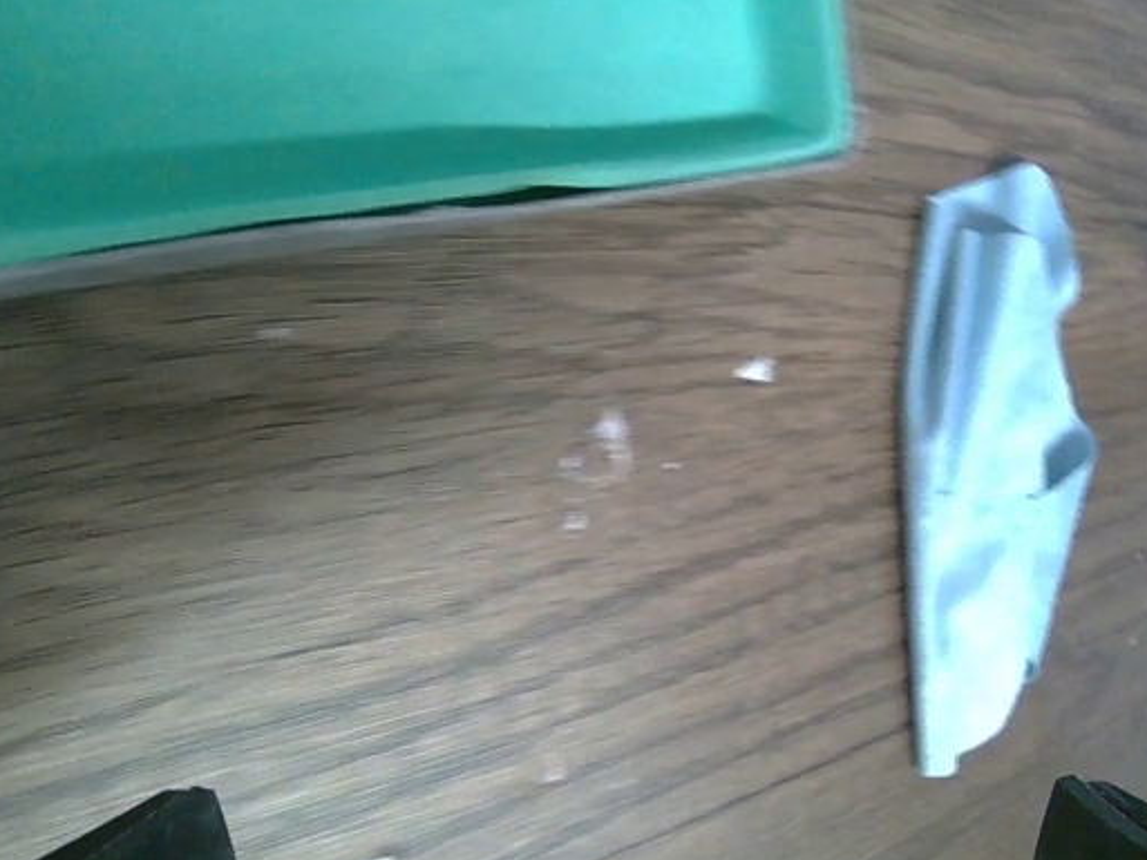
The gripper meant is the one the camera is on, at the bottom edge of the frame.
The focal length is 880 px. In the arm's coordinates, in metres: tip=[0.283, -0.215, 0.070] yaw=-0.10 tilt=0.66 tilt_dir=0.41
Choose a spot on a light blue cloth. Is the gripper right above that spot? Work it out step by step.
Light blue cloth: pixel (1002, 454)
Spot straight below the gripper: (423, 688)
Error right in the picture ≈ 0.152 m
Error up in the picture ≈ 0.033 m
Picture right, in the arm's axes = (cos(yaw), sin(yaw)) = (cos(-0.10), sin(-0.10)) = (0.995, -0.100)
Picture up, in the arm's axes = (-sin(yaw), cos(yaw)) = (0.100, 0.995)
Move = error right × picture right + error up × picture up = 0.152 × (0.995, -0.100) + 0.033 × (0.100, 0.995) = (0.155, 0.018) m
Target = tip + move = (0.283, -0.215) + (0.155, 0.018) = (0.438, -0.197) m
Distance to move = √(0.155² + 0.018²) = 0.156 m
Lined up (within 0.02 m)? 0.156 ≥ 0.02, so no
